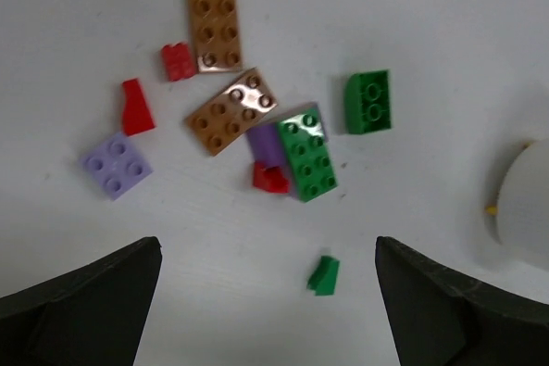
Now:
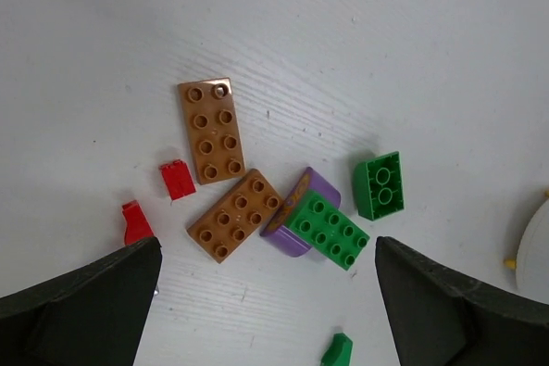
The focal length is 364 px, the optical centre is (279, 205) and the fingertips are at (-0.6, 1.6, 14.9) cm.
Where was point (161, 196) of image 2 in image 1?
[161, 77]
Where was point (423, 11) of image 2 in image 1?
out of view
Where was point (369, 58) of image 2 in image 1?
out of view
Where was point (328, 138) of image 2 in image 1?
[324, 41]
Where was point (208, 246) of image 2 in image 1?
[204, 135]
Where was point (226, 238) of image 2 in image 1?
[221, 130]
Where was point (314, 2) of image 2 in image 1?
out of view
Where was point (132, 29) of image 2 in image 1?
out of view
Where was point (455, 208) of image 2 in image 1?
[440, 144]
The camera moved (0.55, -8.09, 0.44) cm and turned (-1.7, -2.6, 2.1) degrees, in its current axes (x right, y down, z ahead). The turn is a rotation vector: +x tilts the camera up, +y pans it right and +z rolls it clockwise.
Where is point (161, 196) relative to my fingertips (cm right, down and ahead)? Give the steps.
Same point in image 1: (161, 77)
Lens distortion: small
Without the rotation = (161, 77) rotated by (1.7, 2.6, -2.1) degrees = (173, 71)
Parallax in y = 71 - 196 = -125 px
Pixels from centre = 71 - 205 = -134 px
Depth = (focal length · move down - pixels from centre · move ahead) / parallax = (364 · (-8.09) - (-134) · 0.44) / (-125) = (-2944.76 - (-58.96)) / (-125) = -2885.8 / (-125) = 23.1 cm
Right of the camera = (x - centre x) · depth / focal length = (161 - 279) · 23.1 / 364 = -7.5 cm
Down from the camera = (y - centre y) · depth / focal length = (196 - 205) · 23.1 / 364 = -0.6 cm
From the fingertips = (right, down, depth) - fingertips = (-7.5, -0.6, 23.1) - (-0.6, 1.6, 14.9) = (-6.9, -2.2, 8.2) cm
Would the fingertips close on that exact spot? no
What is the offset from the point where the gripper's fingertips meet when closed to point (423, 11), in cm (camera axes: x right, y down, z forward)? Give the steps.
Same point in image 1: out of view, so can't triangulate
Estimated depth ≈ 28.2 cm
Right of the camera ≈ 11.3 cm
Down from the camera ≈ -15.2 cm
From the fingertips = (right, down, depth) - fingertips = (11.3, -15.2, 28.2) - (-0.6, 1.6, 14.9) = (11.9, -16.8, 13.3) cm
Would the fingertips close on that exact spot? no
